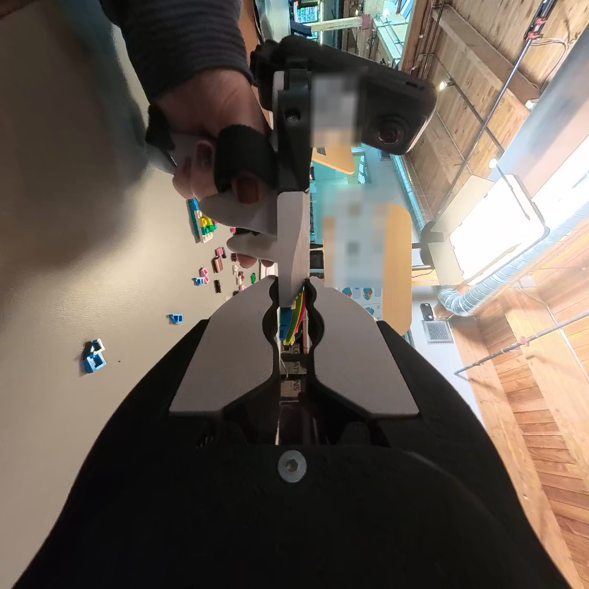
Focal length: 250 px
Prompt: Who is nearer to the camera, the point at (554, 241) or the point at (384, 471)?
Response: the point at (384, 471)

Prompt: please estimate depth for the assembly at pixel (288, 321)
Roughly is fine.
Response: 13cm

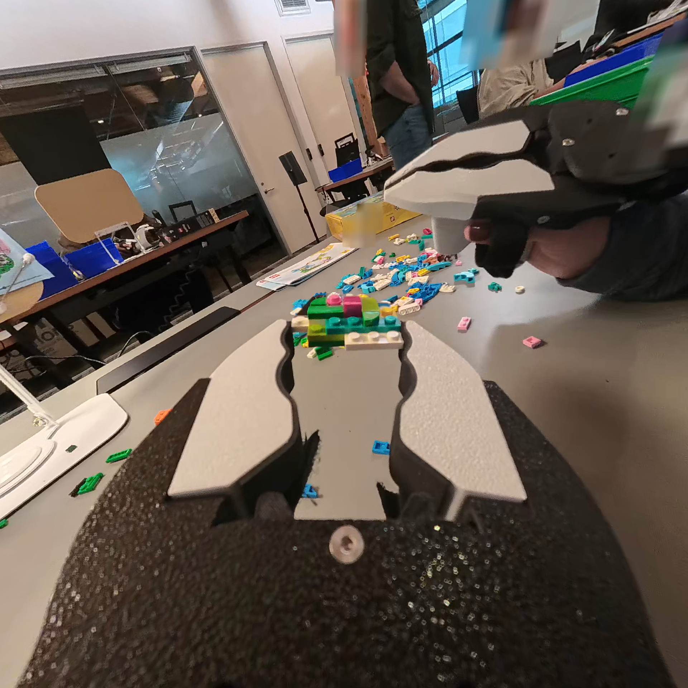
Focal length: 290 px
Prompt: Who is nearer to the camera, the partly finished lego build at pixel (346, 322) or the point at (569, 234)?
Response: the partly finished lego build at pixel (346, 322)

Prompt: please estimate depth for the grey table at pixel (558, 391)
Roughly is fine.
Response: 18cm

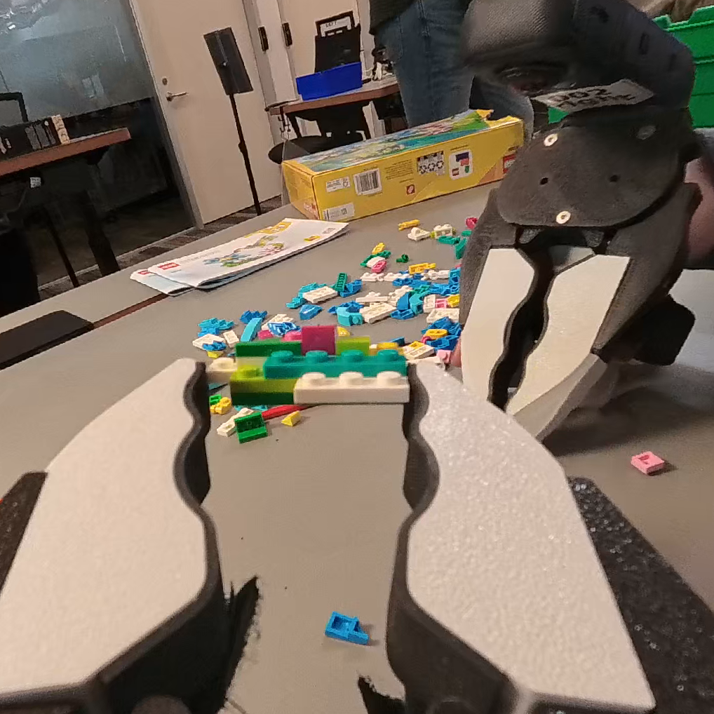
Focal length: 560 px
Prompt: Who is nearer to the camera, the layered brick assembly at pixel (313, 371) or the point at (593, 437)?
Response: the layered brick assembly at pixel (313, 371)

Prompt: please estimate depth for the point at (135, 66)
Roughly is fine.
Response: 390cm

